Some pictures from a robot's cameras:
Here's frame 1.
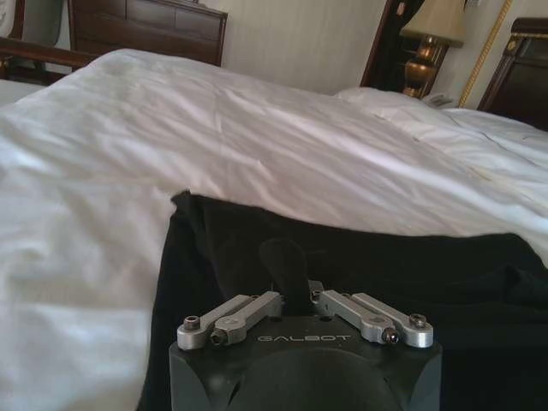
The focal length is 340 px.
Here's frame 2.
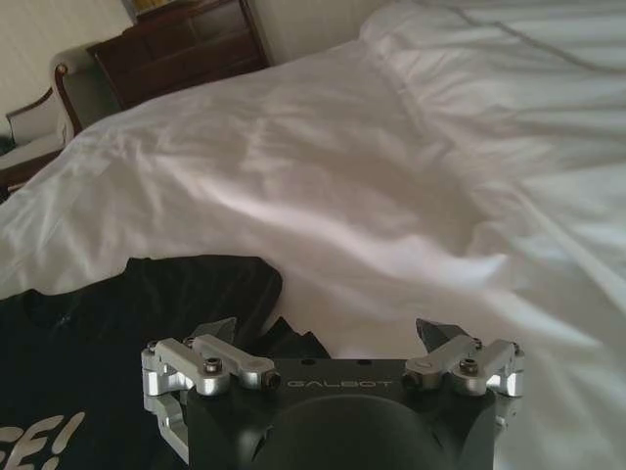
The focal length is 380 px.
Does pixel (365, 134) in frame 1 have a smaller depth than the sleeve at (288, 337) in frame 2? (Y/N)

N

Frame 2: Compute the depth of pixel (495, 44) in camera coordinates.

0.59 meters

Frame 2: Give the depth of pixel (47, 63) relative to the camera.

3.06 meters

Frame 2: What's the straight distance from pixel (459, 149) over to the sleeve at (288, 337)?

0.32 meters

